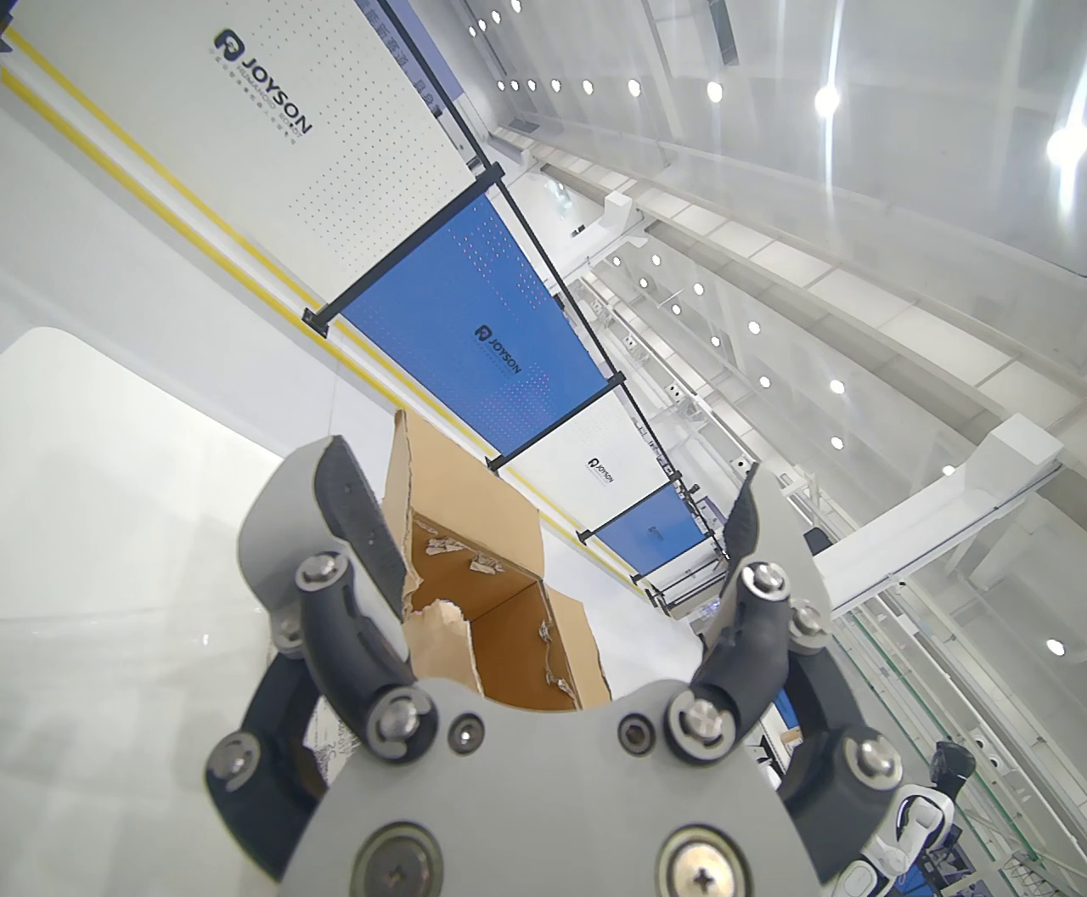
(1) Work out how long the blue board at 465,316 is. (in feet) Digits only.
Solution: 4.6
